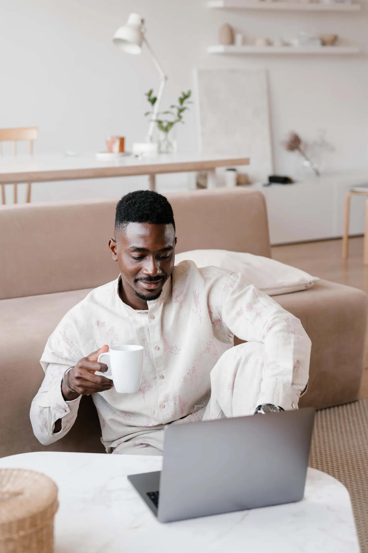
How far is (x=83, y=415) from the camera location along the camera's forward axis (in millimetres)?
1814

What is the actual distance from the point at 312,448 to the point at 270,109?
4023mm

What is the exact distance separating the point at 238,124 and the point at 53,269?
11.3 feet

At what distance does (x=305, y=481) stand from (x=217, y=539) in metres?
0.17

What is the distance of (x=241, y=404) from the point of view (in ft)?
4.40

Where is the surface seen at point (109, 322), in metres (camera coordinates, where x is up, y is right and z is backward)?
(-0.10, -0.17, -1.49)

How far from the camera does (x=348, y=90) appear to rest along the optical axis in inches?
236

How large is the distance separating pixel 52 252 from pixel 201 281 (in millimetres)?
970

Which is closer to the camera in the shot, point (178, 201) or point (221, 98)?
point (178, 201)

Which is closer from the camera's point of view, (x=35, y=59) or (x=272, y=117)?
(x=35, y=59)

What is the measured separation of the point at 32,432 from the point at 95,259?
2.53 ft

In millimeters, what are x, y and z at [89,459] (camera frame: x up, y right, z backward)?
(-310, -159, -1129)

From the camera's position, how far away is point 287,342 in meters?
1.25

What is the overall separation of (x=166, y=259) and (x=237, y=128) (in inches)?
166

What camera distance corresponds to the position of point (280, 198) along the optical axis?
5336mm

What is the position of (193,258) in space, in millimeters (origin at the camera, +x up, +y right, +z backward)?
(61, 33, -2238)

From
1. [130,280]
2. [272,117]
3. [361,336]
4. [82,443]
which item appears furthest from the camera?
[272,117]

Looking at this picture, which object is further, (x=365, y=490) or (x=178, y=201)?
(x=178, y=201)

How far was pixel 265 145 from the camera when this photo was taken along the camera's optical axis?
18.2 ft

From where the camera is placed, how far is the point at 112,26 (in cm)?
487

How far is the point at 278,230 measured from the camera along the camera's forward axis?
538 centimetres

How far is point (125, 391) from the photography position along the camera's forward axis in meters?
1.16

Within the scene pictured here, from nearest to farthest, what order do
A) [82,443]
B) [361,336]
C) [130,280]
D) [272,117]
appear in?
[130,280], [82,443], [361,336], [272,117]
